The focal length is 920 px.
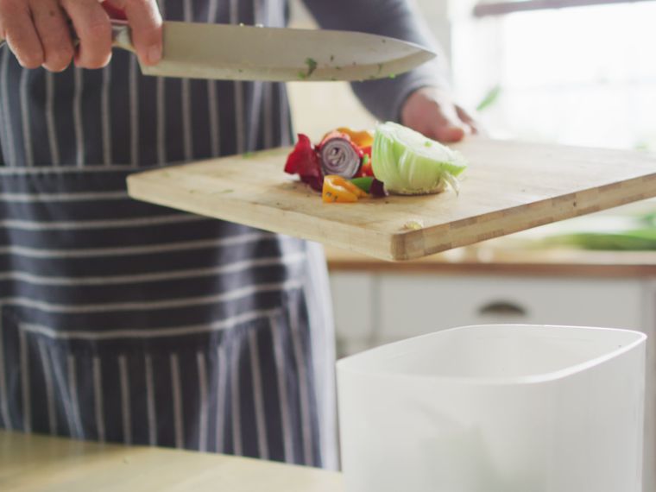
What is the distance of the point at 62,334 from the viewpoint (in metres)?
1.03

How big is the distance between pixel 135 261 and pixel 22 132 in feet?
0.66

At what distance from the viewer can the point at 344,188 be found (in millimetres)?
775

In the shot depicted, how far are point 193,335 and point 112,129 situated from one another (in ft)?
0.83

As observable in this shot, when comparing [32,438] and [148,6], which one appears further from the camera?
[32,438]

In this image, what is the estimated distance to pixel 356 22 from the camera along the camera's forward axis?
1.20 metres

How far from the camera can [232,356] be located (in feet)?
3.53

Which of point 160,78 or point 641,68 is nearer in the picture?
point 160,78

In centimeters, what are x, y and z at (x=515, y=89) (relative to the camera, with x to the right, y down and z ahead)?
(56, -47, 279)

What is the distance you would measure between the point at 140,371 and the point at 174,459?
204mm

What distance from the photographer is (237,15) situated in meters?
1.08

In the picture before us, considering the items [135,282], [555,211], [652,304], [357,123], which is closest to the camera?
[555,211]

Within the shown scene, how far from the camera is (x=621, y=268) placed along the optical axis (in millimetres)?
1840

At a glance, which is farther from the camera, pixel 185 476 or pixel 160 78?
pixel 160 78

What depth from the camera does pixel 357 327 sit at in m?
2.08

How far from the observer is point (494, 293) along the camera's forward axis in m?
1.96

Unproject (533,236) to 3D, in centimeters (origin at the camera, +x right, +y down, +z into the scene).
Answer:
(48, -2, 216)

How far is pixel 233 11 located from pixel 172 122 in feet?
0.49

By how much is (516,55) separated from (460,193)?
214 centimetres

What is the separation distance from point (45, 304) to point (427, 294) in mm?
1123

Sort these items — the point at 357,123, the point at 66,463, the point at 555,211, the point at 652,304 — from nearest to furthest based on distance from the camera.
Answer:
the point at 555,211, the point at 66,463, the point at 652,304, the point at 357,123

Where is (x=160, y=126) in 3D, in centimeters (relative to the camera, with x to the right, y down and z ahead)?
(-19, -14, 106)

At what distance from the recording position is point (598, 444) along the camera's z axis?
0.57m
